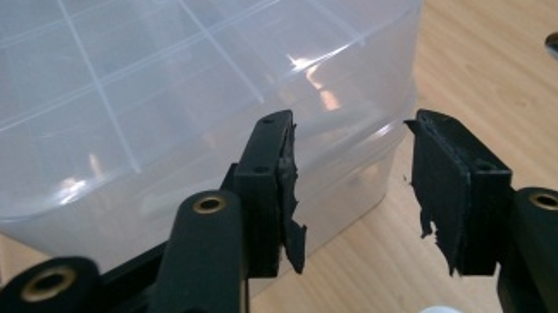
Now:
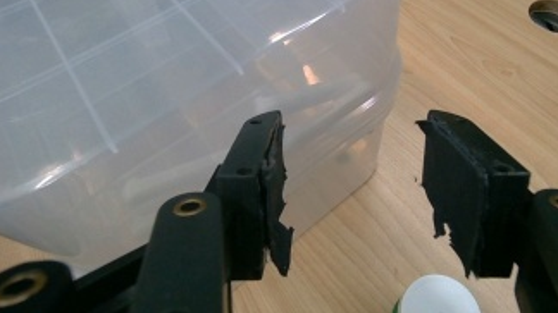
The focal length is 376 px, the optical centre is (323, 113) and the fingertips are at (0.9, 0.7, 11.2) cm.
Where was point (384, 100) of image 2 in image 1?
[399, 128]
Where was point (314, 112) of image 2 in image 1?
[329, 137]
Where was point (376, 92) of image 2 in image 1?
[391, 119]
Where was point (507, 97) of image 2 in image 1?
[520, 128]
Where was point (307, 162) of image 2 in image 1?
[319, 185]
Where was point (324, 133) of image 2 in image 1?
[338, 157]
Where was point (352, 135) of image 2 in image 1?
[365, 160]
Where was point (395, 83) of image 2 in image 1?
[410, 110]
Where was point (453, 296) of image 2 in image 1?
out of view
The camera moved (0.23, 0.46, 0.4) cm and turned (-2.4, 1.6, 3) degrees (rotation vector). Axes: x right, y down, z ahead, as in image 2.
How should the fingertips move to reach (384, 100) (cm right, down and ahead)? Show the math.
Same point in image 1: (399, 128)
Lens distortion: small
Without the rotation = (399, 128) rotated by (2.4, -1.6, -3) degrees = (388, 109)
Shift in y = 109 - 100 = 9 px, too small to triangulate
Depth ~ 20.3 cm
Right of the camera = (x - centre x) * depth / focal length = (384 - 323) * 20.3 / 376 = 3.3 cm
Down from the camera = (y - centre y) * depth / focal length = (100 - 113) * 20.3 / 376 = -0.7 cm
Offset = (right, down, depth) - fingertips = (3.3, -0.7, 20.3) - (0.9, 0.7, 11.2) = (2.4, -1.4, 9.1) cm
If I closed now, would that point be between the fingertips? no
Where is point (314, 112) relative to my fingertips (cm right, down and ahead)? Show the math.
Same point in image 1: (329, 137)
Lens distortion: small
Without the rotation = (329, 137) rotated by (2.4, -1.6, -3) degrees = (319, 121)
Shift in y = 121 - 112 = 9 px, too small to triangulate
Depth ~ 18.3 cm
Right of the camera = (x - centre x) * depth / focal length = (314 - 323) * 18.3 / 376 = -0.4 cm
Down from the camera = (y - centre y) * depth / focal length = (112 - 113) * 18.3 / 376 = 0.0 cm
Offset = (right, down, depth) - fingertips = (-0.4, 0.0, 18.3) - (0.9, 0.7, 11.2) = (-1.3, -0.7, 7.1) cm
If I closed now, would that point be between the fingertips? no
